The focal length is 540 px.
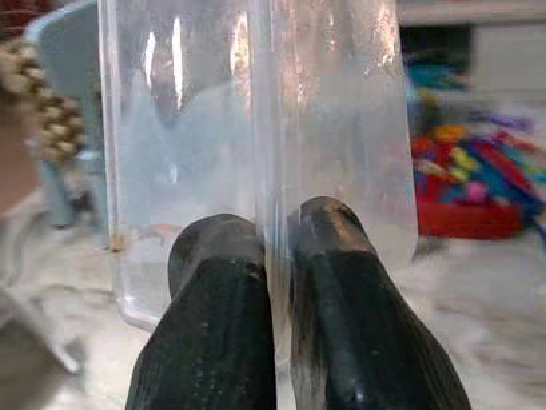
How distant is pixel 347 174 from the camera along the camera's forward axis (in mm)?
124

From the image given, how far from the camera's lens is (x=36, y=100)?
1177mm

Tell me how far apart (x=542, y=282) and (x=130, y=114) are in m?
1.114

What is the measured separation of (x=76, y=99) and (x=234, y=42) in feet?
3.884

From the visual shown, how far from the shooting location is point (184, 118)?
12.9cm

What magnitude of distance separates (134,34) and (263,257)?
82 mm

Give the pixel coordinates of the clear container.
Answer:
(248,82)

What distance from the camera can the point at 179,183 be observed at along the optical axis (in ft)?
0.427

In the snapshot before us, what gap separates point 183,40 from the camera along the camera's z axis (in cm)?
12.9

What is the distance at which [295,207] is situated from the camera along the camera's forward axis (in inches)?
3.73

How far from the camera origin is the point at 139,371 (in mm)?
64

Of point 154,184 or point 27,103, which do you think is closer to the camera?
point 154,184

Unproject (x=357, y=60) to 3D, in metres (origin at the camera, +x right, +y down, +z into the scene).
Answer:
(0.019, -0.034, 0.128)

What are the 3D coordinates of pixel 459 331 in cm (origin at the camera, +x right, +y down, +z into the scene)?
(34.1, 23.3, 102.8)

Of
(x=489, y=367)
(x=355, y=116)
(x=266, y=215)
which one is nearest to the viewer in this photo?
(x=266, y=215)

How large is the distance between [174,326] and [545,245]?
4.072 feet

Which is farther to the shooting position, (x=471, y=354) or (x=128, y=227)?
(x=471, y=354)

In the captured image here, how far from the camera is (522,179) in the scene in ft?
4.243
